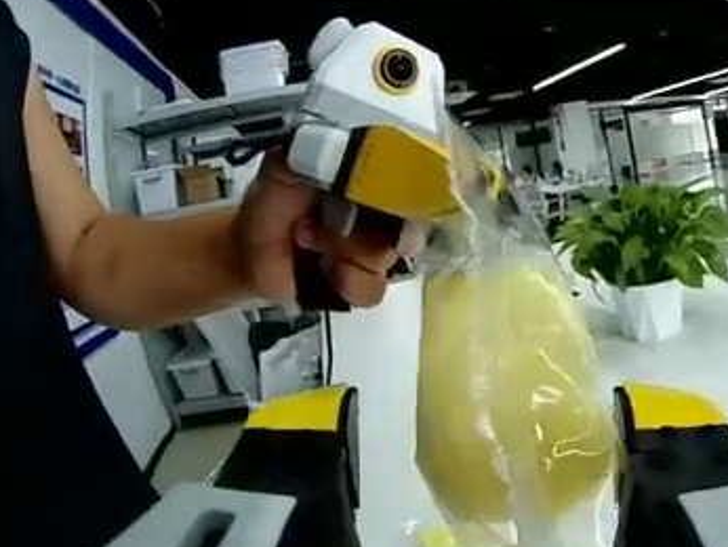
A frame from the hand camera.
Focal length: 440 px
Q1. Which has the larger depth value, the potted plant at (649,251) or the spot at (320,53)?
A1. potted plant at (649,251)

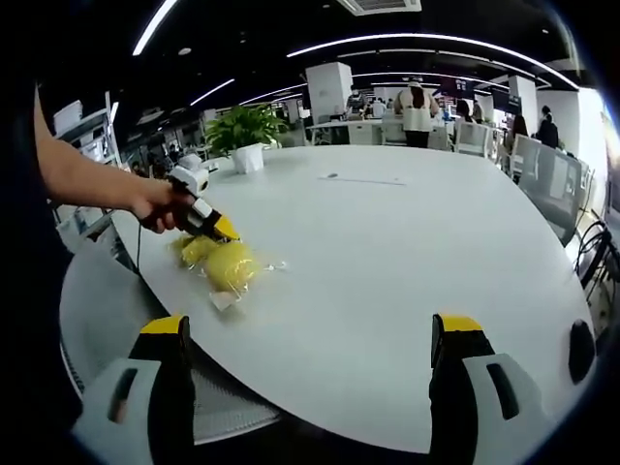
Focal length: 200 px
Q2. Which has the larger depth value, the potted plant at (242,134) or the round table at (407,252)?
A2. potted plant

